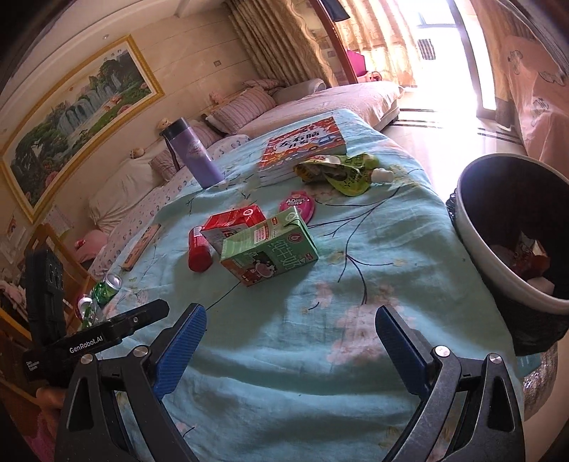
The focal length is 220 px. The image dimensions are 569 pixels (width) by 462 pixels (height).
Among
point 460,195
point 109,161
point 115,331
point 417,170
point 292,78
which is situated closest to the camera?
point 115,331

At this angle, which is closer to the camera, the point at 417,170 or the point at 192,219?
the point at 417,170

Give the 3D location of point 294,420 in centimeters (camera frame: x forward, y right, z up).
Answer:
(11.3, 0.4, -11.9)

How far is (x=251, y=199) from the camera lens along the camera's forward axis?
366 mm

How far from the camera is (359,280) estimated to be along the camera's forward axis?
174 millimetres

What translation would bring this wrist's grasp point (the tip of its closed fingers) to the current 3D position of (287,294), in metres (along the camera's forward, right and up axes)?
(0.070, -0.002, -0.010)

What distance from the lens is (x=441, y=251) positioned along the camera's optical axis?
145 mm

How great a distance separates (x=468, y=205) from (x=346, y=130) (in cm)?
32.9

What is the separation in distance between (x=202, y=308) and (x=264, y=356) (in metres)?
0.08

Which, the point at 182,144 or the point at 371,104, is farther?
the point at 371,104

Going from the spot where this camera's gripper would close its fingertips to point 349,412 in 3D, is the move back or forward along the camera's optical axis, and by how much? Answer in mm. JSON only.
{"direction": "back", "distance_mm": 25}

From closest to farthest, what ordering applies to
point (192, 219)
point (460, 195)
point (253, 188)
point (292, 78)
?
point (460, 195)
point (253, 188)
point (192, 219)
point (292, 78)

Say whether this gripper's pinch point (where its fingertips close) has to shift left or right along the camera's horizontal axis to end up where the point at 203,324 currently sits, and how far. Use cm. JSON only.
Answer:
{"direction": "left", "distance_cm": 4.8}

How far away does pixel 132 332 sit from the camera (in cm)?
13.8

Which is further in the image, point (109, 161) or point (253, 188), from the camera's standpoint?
point (109, 161)

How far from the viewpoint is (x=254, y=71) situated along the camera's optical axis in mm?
2225

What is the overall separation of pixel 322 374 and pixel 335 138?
34.9 centimetres

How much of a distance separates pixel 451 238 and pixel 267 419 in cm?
19.8

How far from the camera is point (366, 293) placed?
0.538 ft

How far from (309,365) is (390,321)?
3.09 inches

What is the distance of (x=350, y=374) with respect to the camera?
123 mm

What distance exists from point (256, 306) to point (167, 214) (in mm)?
458

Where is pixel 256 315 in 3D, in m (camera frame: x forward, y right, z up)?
(0.196, -0.030, -0.067)

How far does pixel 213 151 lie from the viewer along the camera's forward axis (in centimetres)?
153.9

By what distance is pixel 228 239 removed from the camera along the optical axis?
0.22 m

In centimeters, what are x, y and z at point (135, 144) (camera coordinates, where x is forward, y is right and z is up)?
(169.8, -160.7, 103.9)

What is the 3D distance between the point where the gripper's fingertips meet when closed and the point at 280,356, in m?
0.06
